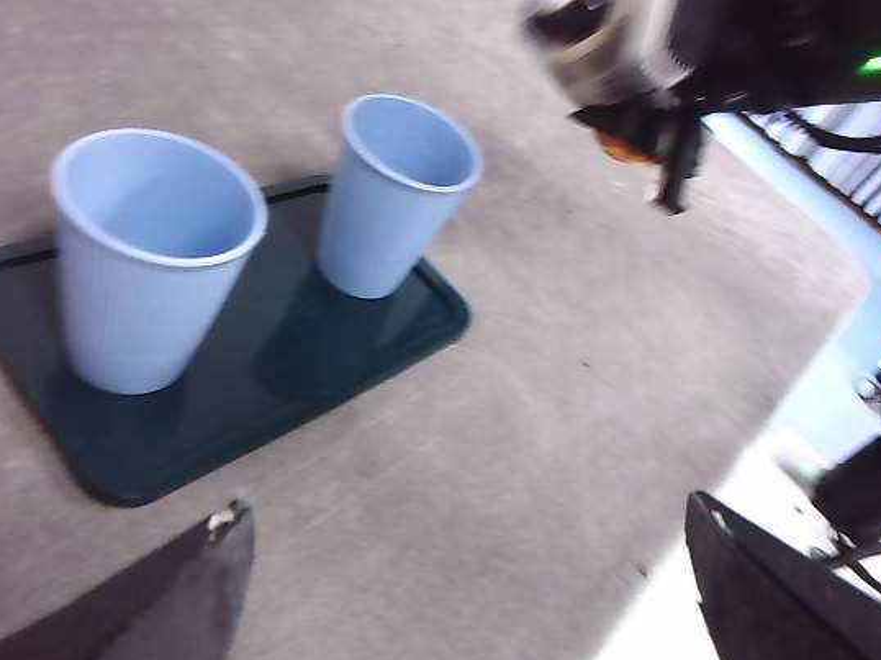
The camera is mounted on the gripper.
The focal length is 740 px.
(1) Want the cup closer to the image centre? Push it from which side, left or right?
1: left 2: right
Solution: 1
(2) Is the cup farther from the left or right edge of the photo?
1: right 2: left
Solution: 1
